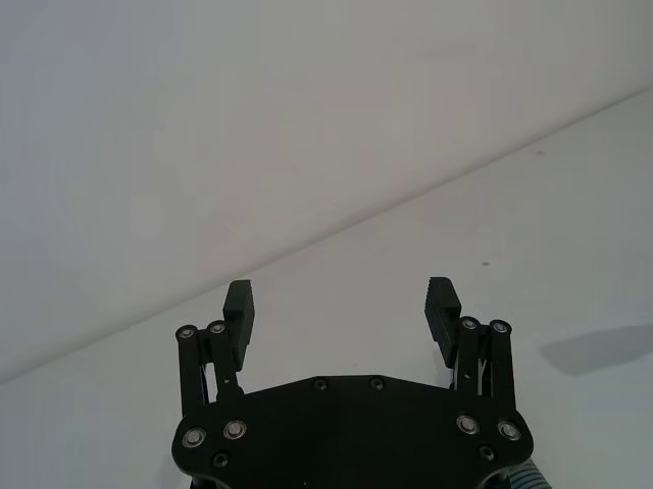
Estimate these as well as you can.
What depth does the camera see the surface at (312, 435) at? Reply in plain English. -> From the lens, the surface at (312, 435) is about 10.0cm away.
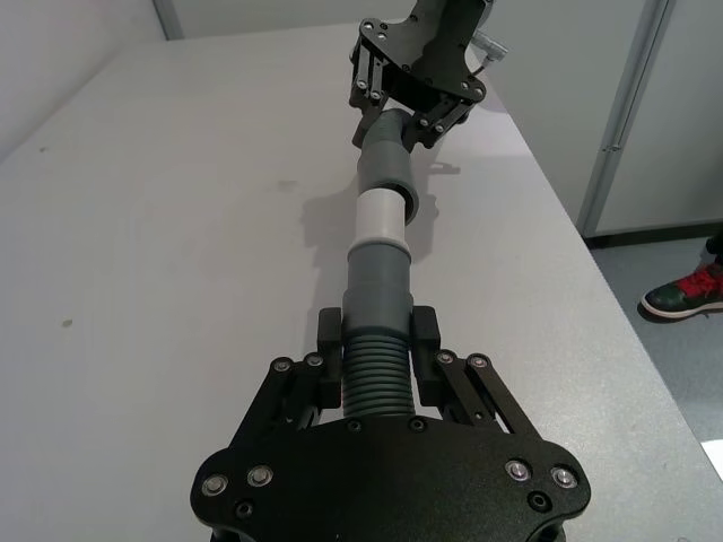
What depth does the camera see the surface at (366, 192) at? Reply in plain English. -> From the lens, the surface at (366, 192) is about 20.3cm away.
